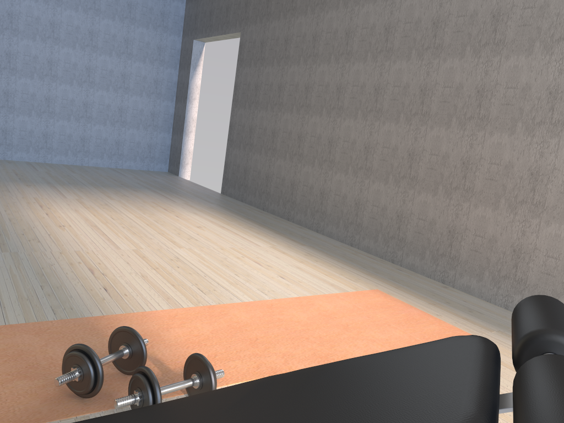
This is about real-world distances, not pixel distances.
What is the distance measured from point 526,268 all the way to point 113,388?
256 centimetres

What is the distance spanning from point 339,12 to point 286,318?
3256 mm

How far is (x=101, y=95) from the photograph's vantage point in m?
7.13

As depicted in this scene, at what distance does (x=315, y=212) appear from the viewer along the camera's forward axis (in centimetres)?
481

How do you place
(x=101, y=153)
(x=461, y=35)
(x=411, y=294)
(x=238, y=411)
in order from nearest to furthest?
(x=238, y=411) → (x=411, y=294) → (x=461, y=35) → (x=101, y=153)

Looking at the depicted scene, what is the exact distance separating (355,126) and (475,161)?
4.18 feet

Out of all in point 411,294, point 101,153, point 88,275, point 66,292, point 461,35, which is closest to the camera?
point 66,292

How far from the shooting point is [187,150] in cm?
758

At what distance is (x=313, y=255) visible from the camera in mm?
3866

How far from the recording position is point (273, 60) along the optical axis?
5.49 metres

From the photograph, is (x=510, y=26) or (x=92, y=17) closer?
(x=510, y=26)

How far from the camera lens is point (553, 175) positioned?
2955mm

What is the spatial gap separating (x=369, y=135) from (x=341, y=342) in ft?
7.80

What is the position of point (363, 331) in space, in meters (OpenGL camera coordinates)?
(0.41, -0.60, -2.45)

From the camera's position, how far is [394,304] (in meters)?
2.94

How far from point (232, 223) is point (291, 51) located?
6.54ft

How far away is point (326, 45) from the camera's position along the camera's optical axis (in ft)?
15.5

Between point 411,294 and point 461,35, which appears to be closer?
point 411,294

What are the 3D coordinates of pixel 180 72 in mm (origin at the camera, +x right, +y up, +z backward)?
(-1576, 2159, -7614)

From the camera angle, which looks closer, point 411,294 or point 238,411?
point 238,411

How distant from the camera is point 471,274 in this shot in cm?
339

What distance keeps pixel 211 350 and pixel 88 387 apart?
60cm

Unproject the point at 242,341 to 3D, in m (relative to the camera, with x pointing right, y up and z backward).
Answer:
(-0.17, -0.57, -2.14)
